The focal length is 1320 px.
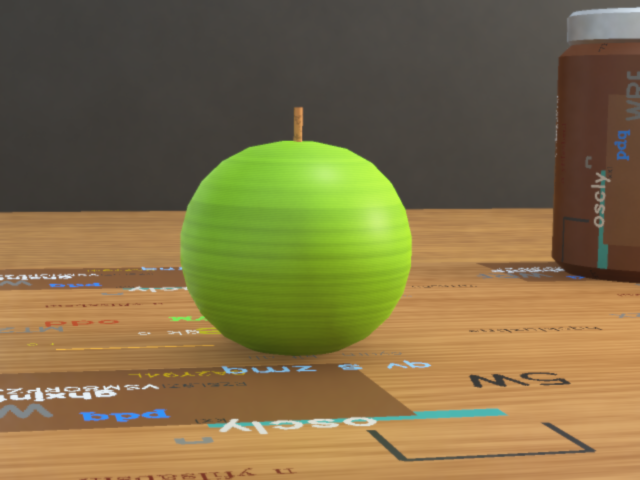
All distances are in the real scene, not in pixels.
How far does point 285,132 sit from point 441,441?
66.6 centimetres

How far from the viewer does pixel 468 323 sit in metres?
0.461

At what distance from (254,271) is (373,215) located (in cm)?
3.8

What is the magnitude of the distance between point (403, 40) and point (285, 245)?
0.628 meters

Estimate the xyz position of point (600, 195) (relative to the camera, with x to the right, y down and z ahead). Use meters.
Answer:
(0.122, -0.019, 0.572)

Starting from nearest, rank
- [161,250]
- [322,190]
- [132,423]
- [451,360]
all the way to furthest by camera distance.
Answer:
[132,423]
[322,190]
[451,360]
[161,250]

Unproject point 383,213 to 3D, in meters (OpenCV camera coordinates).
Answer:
(0.018, -0.008, 0.376)

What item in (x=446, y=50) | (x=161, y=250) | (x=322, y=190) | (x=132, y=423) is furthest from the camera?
(x=446, y=50)

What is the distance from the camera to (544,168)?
39.84 inches

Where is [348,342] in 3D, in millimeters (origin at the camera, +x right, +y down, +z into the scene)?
(8, 30, 385)

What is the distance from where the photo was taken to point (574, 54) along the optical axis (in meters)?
0.582

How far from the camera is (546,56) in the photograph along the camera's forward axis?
3.290 ft

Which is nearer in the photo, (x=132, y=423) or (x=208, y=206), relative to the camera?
(x=132, y=423)

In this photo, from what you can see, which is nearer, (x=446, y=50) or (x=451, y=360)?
(x=451, y=360)

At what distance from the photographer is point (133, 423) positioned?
311 mm

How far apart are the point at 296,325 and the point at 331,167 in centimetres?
4.6

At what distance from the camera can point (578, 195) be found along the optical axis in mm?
582

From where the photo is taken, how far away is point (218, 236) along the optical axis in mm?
371

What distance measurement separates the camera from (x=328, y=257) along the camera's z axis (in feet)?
1.197

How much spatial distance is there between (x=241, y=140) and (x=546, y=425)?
2.124 feet

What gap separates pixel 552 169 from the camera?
1.014m

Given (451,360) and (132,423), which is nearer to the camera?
(132,423)

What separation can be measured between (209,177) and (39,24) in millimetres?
546
